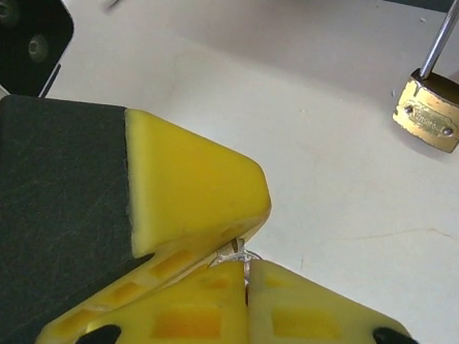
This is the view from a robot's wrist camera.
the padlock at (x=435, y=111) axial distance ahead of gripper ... 8 centimetres
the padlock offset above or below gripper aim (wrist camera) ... 1 centimetre up
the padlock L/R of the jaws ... right
